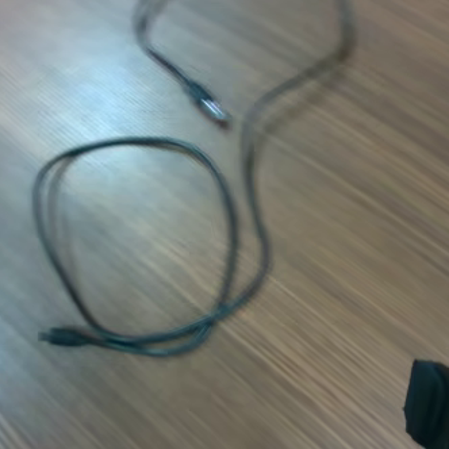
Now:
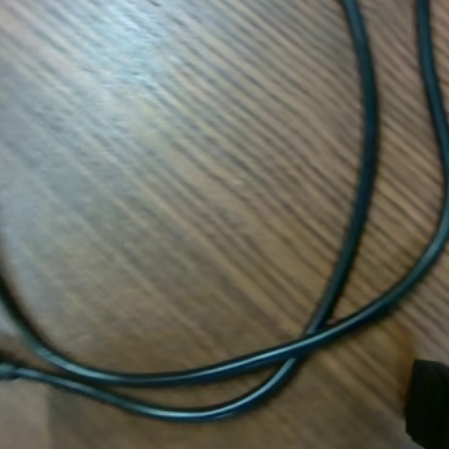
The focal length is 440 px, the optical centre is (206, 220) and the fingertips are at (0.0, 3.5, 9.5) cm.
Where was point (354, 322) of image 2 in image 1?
[231, 306]
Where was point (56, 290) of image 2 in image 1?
[104, 304]
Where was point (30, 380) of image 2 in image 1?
[91, 345]
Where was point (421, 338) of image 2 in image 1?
[259, 314]
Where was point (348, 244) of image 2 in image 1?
[227, 275]
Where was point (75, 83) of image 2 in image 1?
[111, 214]
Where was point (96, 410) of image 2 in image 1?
[121, 357]
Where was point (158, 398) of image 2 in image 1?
[152, 347]
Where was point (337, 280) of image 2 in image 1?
[223, 290]
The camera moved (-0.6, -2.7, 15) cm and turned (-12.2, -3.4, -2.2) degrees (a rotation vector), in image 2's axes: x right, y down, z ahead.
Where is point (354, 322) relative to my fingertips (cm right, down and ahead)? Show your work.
Same point in image 1: (231, 306)
Lens distortion: small
Without the rotation = (231, 306) rotated by (12.2, 3.4, 2.2) degrees = (255, 213)
Parallax in y = 213 − 322 = -109 px
Pixels from centre = 213 − 220 = -7 px
Depth = (focal length × move down − pixels from centre × move ahead) ÷ parallax = (440 × (-2.7) − (-7) × 15) ÷ (-109) = (-1188 − (-105)) ÷ (-109) = -1083 ÷ (-109) = 9.9 cm
Right of the camera = (x − centre x) × depth ÷ focal length = (354 − 206) × 9.9 ÷ 440 = 3.3 cm
Down from the camera = (y − centre y) × depth ÷ focal length = (322 − 220) × 9.9 ÷ 440 = 2.3 cm
Offset = (right, down, depth) − fingertips = (3.3, 2.3, 9.9) − (0.0, 3.5, 9.5) = (3.3, -1.2, 0.4) cm
Is that point where the fingertips would close? maybe
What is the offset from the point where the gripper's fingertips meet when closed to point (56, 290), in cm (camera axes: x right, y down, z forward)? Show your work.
Same point in image 1: (104, 304)
Lens distortion: small
Without the rotation = (104, 304) rotated by (12.2, 3.4, 2.2) degrees = (131, 206)
Parallax in y = 206 − 290 = -84 px
Pixels from centre = 206 − 220 = -14 px
Depth = (focal length × move down − pixels from centre × move ahead) ÷ parallax = (440 × (-2.7) − (-14) × 15) ÷ (-84) = (-1188 − (-210)) ÷ (-84) = -978 ÷ (-84) = 11.6 cm
Right of the camera = (x − centre x) × depth ÷ focal length = (56 − 206) × 11.6 ÷ 440 = -4.0 cm
Down from the camera = (y − centre y) × depth ÷ focal length = (290 − 220) × 11.6 ÷ 440 = 1.8 cm
Offset = (right, down, depth) − fingertips = (-4.0, 1.8, 11.6) − (0.0, 3.5, 9.5) = (-4.0, -1.7, 2.1) cm
Is that point where the fingertips would close? no
